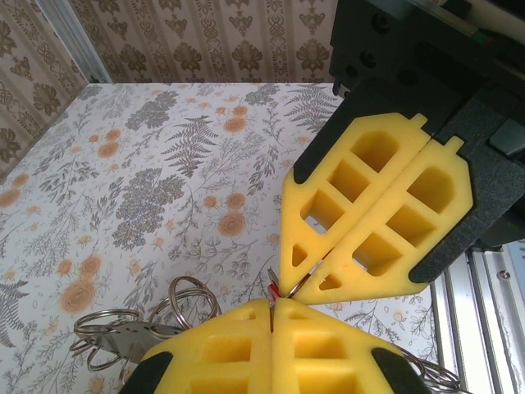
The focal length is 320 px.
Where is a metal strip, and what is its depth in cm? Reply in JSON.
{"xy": [59, 12], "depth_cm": 67.7}
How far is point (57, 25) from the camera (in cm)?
68.9
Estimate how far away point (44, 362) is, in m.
0.367
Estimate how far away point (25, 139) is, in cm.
65.0
